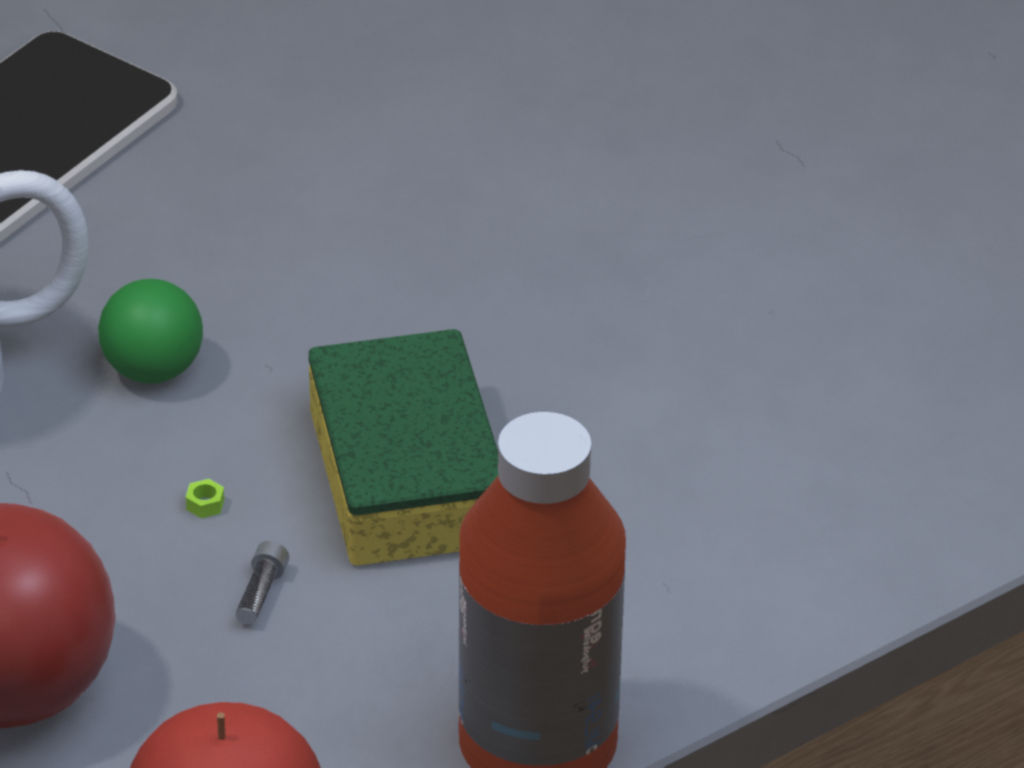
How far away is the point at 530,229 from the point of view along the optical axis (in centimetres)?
157.2

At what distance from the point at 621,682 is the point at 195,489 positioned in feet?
0.59

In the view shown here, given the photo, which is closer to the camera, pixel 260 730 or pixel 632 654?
pixel 260 730

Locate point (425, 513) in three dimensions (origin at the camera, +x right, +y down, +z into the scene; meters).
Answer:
(-0.031, 0.047, 1.412)

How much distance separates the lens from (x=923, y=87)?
1.65 meters

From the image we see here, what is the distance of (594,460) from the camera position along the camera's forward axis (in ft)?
4.82

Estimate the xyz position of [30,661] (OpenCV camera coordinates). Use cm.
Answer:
(-16.2, 9.3, 131.7)

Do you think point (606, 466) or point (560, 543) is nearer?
point (560, 543)

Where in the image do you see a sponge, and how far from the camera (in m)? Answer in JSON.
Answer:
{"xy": [401, 442], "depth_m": 1.427}

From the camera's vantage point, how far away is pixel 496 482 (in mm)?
1285

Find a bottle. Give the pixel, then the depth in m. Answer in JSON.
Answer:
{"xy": [541, 606], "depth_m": 1.280}

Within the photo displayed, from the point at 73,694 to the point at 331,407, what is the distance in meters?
0.16

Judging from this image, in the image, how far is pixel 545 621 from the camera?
1.28m

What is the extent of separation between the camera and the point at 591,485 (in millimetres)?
1284

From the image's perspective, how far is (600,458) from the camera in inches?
57.85

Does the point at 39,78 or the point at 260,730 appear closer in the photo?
the point at 260,730

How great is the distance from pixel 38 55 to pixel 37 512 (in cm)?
34.9

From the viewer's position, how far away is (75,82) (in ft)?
5.34

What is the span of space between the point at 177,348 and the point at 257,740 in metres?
0.24
